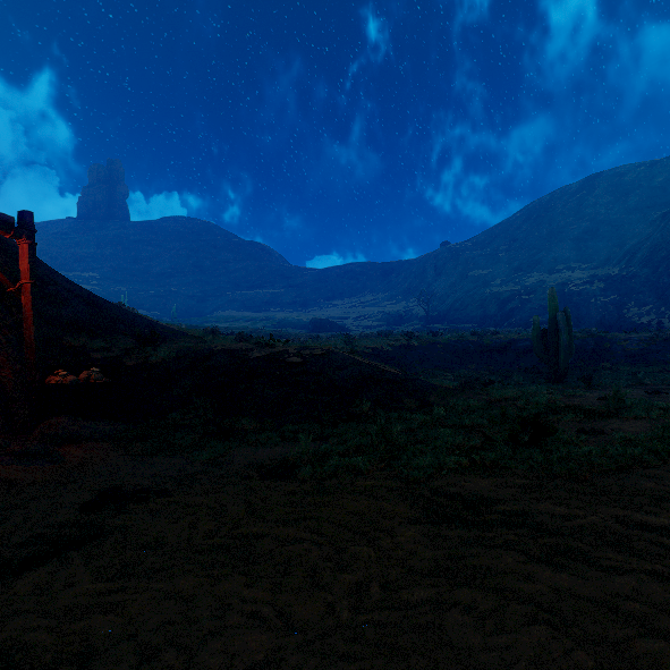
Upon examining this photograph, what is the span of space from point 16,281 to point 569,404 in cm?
1237

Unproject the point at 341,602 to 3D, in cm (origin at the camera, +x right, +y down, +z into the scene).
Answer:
(3, 127, 169)

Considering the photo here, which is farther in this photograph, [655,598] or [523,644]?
[655,598]

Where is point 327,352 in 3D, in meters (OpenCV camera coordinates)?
(-0.23, 0.53, 11.05)

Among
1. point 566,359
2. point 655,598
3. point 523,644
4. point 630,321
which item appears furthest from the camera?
point 630,321

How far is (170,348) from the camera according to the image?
35.8 ft

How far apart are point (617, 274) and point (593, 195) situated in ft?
118

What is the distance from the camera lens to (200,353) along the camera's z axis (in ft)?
33.5

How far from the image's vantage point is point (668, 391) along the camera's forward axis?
10141 mm

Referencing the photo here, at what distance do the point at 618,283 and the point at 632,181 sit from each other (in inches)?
1544

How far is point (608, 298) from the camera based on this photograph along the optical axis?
41.2 meters

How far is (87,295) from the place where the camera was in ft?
42.7

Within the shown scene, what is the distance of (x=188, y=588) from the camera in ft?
6.43

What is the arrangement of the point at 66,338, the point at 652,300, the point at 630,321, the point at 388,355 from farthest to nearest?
1. the point at 652,300
2. the point at 630,321
3. the point at 388,355
4. the point at 66,338

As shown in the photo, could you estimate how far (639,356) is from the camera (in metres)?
20.0

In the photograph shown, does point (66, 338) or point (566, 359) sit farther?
point (566, 359)

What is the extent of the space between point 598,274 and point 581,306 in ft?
34.8

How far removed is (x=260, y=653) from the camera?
1.44 metres

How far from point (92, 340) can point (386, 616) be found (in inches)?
468

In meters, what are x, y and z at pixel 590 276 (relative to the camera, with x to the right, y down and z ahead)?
(35.36, -8.10, 49.55)

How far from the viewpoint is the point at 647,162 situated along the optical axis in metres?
72.0

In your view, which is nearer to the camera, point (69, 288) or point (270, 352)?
point (270, 352)

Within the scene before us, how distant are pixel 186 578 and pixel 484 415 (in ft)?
24.0
